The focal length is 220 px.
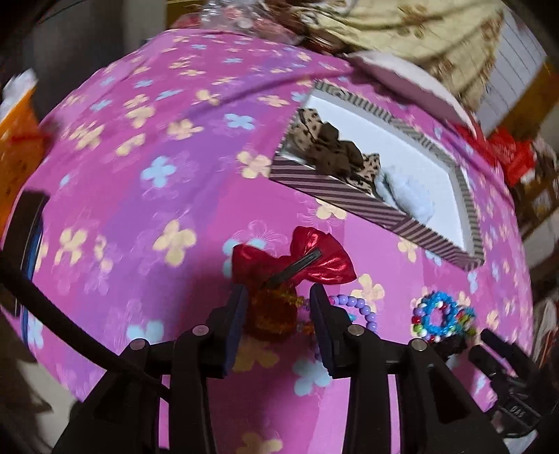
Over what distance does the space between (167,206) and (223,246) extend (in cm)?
6.8

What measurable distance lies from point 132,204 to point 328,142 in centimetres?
19.7

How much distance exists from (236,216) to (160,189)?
0.083 m

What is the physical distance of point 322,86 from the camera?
0.298 metres

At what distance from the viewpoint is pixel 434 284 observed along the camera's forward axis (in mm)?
214

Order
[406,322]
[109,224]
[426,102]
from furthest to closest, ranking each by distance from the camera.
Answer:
1. [426,102]
2. [406,322]
3. [109,224]

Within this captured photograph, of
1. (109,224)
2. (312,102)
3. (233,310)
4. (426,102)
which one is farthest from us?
(426,102)

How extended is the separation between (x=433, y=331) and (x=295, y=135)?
26.9 cm

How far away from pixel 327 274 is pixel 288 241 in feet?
0.151

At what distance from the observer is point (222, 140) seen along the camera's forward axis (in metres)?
0.229

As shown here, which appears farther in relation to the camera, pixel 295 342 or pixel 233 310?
pixel 295 342

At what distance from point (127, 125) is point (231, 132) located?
0.146m

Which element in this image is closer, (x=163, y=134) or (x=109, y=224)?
(x=109, y=224)

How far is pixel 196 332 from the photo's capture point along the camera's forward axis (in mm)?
73

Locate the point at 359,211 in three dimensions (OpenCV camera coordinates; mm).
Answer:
(84, -24, 216)

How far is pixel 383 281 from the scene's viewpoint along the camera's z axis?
0.198 m

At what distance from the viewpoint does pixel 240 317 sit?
9.2cm

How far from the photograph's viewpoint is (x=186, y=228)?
176 mm

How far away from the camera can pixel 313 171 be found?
19.0 centimetres

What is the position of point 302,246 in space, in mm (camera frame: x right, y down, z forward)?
(19, 10, 183)

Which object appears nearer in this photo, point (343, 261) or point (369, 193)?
point (343, 261)

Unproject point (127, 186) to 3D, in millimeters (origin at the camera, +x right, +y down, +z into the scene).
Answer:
(-158, -50, 178)

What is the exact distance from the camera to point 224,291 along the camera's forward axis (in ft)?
0.534
